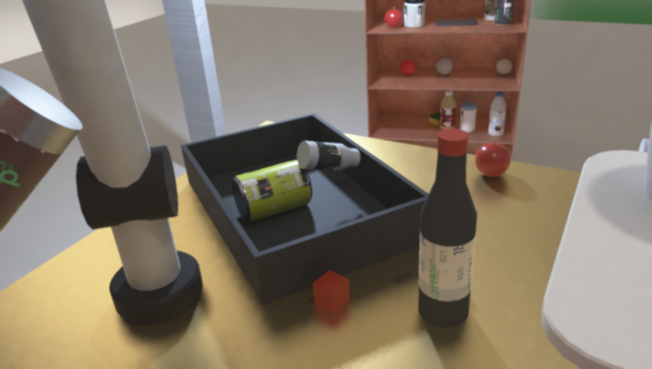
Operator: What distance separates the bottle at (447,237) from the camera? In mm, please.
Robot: About 564 mm
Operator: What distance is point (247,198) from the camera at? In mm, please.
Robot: About 801 mm
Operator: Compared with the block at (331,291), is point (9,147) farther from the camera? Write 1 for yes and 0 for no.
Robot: 0
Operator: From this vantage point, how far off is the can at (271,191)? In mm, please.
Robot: About 815 mm
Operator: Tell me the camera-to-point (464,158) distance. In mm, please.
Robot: About 540 mm
